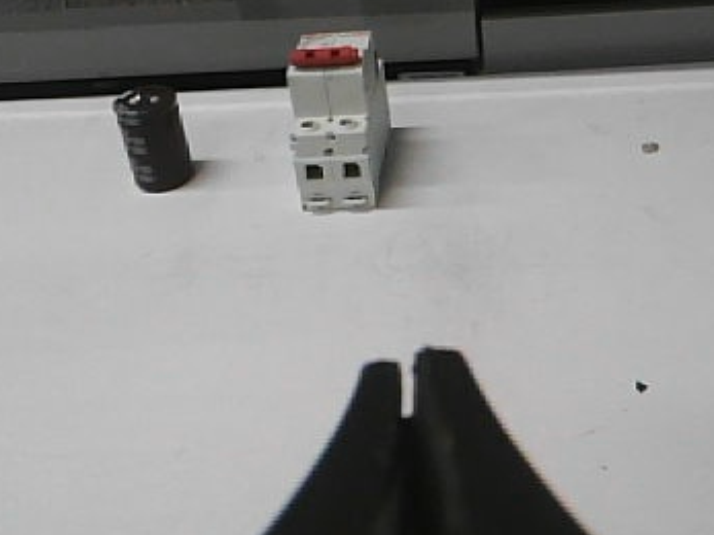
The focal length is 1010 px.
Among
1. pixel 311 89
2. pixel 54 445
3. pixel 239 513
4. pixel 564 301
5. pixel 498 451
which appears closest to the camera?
pixel 498 451

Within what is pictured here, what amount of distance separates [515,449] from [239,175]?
0.432 m

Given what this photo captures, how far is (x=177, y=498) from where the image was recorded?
0.348 metres

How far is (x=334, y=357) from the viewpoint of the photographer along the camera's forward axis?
39.3 centimetres

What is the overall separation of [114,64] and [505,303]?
1.020ft

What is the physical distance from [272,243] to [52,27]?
231 millimetres

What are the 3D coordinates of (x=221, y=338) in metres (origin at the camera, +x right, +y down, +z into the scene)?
(-0.054, 0.028, 0.411)

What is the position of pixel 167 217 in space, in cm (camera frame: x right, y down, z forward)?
(-9.0, -2.4, 48.9)

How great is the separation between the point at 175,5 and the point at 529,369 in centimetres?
31.3

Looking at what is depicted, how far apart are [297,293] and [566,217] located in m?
0.125

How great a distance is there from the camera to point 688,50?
1.795ft

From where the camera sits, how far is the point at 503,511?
8.2cm

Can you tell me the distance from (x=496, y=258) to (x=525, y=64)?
174 mm

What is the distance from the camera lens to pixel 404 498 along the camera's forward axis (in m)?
0.087

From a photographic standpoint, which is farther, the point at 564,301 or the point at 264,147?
the point at 264,147

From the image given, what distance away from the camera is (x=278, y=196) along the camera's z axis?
0.492 metres

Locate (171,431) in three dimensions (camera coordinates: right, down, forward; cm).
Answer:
(-6.5, 5.7, 37.3)

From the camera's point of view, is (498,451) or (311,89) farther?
(311,89)

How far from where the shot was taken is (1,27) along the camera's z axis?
1.964ft

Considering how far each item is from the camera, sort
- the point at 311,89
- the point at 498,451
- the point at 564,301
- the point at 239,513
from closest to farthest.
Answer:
the point at 498,451
the point at 239,513
the point at 564,301
the point at 311,89

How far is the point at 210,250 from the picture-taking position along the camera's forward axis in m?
0.462

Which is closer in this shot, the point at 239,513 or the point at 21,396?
the point at 239,513

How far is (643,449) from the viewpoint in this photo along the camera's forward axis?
33.7cm
